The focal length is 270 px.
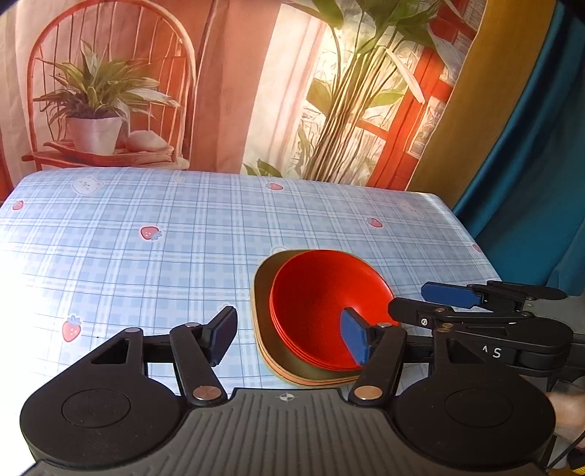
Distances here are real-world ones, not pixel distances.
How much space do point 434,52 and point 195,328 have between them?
0.559m

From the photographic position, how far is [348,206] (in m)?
0.447

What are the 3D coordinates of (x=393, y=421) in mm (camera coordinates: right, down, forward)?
(23, 39, 48)

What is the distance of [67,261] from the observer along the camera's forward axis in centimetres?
23.8

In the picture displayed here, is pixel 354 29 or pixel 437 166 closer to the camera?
pixel 354 29

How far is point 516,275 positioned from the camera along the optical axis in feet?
1.365

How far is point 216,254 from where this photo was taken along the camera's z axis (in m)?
0.307

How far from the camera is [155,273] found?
0.267 meters

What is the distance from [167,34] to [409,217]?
0.529 meters

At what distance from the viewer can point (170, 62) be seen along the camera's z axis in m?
0.343

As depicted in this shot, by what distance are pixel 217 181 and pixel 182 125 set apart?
14.7 cm

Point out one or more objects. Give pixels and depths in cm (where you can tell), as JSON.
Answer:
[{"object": "teal curtain", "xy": [530, 190]}, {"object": "blue checked tablecloth", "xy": [146, 256], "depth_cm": 27.9}]

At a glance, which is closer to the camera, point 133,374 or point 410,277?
point 133,374

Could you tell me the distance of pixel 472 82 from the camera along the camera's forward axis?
0.407 metres

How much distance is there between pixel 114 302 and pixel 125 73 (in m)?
0.375

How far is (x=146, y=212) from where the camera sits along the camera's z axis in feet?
1.060

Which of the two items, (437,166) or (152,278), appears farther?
(437,166)

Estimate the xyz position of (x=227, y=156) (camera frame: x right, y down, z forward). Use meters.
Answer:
(-0.117, -0.172, 0.508)
